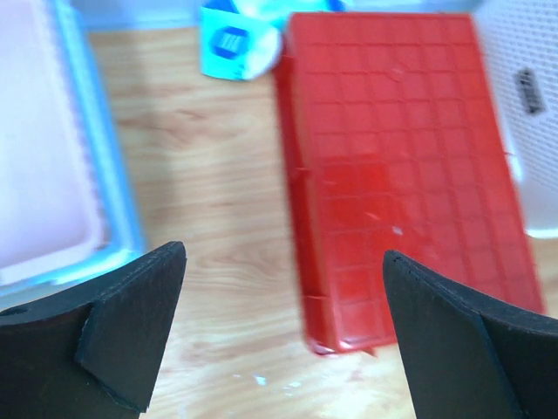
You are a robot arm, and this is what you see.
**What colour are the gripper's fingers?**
The gripper's fingers are black.

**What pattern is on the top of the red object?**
A grid of squares

**What's the 3D distance the red container @ (392, 175) to the spot @ (234, 39)? Measure in centimeters. Round it.**
27 cm

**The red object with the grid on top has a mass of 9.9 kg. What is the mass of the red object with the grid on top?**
The red object has a mass of 9.9 kg.

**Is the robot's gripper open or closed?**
The gripper is open, with a gap between its two fingers.

